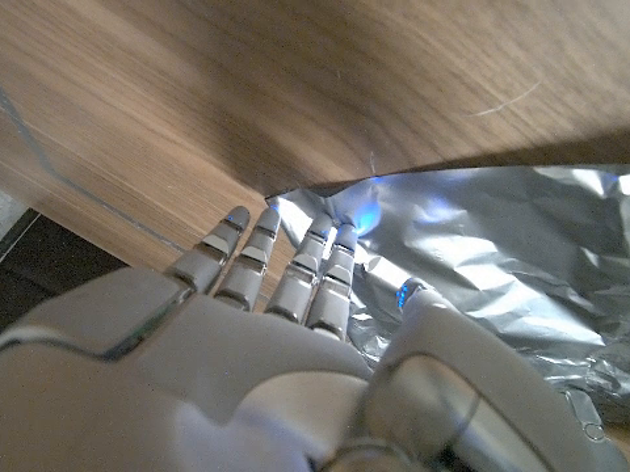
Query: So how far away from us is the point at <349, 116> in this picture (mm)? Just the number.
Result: 125
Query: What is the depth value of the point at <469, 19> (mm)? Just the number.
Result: 90
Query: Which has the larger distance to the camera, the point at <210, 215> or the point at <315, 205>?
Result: point at <210, 215>
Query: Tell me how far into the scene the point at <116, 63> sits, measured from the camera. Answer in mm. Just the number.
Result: 148
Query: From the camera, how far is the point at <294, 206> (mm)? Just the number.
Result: 171
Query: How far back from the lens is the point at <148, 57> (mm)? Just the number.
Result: 139
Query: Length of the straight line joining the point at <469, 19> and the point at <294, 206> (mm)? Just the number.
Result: 108
